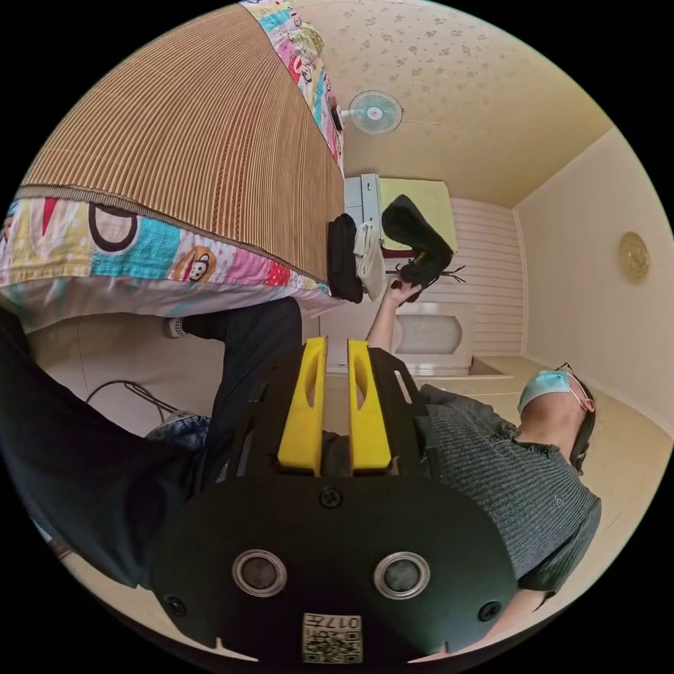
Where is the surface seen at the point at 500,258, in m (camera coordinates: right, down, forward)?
(2.442, -1.305, 2.262)

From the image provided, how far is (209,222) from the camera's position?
228 mm

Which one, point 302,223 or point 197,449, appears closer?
point 197,449

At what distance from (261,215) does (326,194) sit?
0.646 m

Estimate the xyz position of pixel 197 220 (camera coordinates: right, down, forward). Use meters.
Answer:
(-0.205, -0.175, 0.205)

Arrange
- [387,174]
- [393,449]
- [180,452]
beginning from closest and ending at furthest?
[393,449], [180,452], [387,174]

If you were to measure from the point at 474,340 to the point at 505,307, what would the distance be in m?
0.770

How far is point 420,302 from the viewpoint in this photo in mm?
2499

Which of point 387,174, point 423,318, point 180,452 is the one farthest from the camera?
point 423,318

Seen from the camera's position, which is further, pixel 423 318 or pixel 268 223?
pixel 423 318

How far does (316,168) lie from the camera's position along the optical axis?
0.645m

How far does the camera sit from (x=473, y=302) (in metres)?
2.454

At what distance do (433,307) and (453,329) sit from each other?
452mm

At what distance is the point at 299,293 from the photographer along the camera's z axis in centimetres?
62.3

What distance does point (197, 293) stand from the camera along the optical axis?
29.5cm

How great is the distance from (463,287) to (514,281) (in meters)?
0.998

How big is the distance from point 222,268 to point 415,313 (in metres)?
2.614

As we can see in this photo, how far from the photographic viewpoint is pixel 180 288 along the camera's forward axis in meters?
0.243

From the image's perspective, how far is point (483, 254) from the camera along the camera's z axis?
7.542ft

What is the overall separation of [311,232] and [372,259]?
298mm

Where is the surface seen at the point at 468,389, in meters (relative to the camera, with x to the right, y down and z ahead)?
(1.087, 0.390, 1.448)

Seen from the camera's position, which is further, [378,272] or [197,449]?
[378,272]

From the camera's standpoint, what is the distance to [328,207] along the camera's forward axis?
830 millimetres
